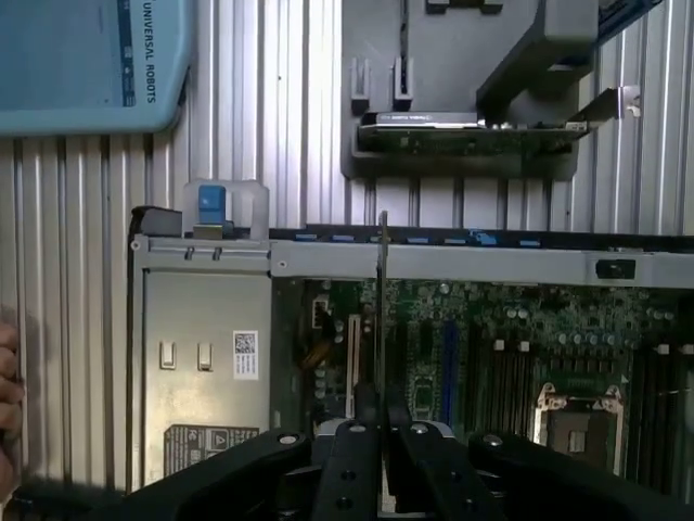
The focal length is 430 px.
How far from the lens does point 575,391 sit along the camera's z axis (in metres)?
0.367

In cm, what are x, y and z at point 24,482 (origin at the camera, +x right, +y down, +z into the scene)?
(-30.6, 20.6, 40.2)

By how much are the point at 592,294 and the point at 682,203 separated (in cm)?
12.5

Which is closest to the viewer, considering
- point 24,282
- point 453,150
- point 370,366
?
point 453,150

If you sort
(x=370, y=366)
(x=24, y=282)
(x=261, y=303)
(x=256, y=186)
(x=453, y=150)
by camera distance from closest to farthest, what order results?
(x=261, y=303)
(x=256, y=186)
(x=453, y=150)
(x=370, y=366)
(x=24, y=282)

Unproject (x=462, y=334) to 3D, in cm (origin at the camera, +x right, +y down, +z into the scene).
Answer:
(10.0, 6.0, 36.8)

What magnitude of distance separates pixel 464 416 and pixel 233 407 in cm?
22.5

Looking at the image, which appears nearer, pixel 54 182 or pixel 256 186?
pixel 256 186

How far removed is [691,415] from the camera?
14.33 inches

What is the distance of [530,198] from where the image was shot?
0.384m

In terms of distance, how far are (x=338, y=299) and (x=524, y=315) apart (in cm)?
15.7

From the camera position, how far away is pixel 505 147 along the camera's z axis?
33.2cm

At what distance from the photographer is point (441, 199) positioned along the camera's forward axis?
0.385 meters

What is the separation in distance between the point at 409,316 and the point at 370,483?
0.291 metres

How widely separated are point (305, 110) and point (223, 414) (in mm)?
270

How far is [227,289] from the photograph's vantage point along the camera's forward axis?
0.722ft

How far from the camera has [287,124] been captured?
1.253 feet

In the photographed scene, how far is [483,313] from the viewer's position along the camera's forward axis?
367 millimetres

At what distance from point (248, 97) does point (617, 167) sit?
33.8cm

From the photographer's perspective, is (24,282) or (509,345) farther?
(24,282)

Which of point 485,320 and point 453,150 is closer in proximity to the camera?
point 453,150

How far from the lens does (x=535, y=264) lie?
213 millimetres

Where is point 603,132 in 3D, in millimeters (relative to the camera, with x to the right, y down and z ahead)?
(231, -119, 380)
